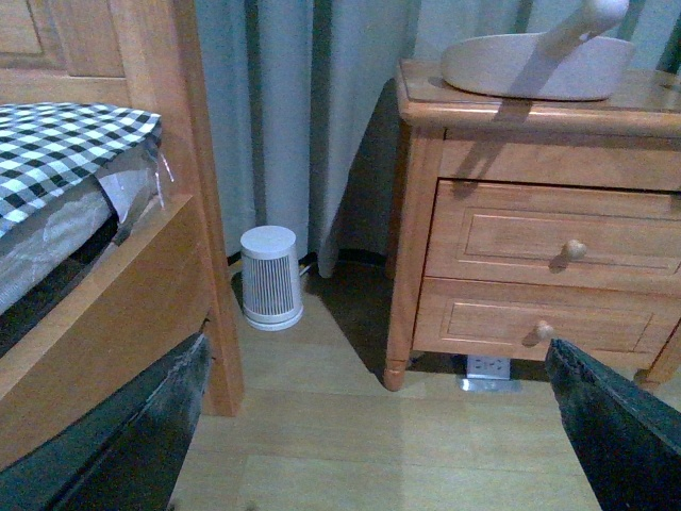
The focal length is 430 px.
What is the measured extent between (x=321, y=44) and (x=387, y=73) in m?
0.139

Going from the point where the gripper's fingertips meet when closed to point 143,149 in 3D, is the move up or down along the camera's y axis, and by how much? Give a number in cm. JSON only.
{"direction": "up", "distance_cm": 13.4}

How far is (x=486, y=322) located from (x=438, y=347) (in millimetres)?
91

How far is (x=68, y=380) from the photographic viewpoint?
284 mm

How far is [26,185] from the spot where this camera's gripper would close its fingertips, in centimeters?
30.0

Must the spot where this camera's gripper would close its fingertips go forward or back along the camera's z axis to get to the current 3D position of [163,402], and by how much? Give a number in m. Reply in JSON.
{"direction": "back", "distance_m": 0.022}

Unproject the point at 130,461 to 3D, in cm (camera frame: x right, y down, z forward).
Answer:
(-3.6, 3.4, 7.1)

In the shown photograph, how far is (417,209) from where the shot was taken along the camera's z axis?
558 millimetres

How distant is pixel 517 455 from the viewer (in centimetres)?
67.2

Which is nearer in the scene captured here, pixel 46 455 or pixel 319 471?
pixel 46 455

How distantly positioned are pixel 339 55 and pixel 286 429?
66.7 cm

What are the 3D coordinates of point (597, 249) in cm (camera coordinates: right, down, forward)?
(35.0, -1.6, 57.4)

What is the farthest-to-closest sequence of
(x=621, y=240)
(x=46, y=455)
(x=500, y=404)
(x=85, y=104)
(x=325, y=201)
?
1. (x=325, y=201)
2. (x=500, y=404)
3. (x=621, y=240)
4. (x=85, y=104)
5. (x=46, y=455)

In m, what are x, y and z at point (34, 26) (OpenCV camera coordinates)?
(-0.305, -0.235, 0.421)

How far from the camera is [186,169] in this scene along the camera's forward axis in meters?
0.475

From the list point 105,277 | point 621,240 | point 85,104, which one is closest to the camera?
point 105,277

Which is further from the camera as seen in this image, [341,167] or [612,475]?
[341,167]

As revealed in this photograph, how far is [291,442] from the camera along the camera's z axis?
0.691 m

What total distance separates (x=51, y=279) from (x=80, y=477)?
32.6cm

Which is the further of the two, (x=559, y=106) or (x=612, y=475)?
(x=559, y=106)

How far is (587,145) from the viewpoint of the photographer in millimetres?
499

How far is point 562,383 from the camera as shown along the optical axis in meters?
0.093

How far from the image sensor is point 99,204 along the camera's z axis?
14.69 inches

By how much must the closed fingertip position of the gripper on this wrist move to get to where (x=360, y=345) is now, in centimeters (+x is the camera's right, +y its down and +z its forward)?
(3.3, 15.2, 77.9)

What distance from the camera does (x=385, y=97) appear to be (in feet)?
2.827

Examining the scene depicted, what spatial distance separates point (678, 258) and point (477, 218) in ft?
0.919

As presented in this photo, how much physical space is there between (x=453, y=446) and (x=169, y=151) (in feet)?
1.976
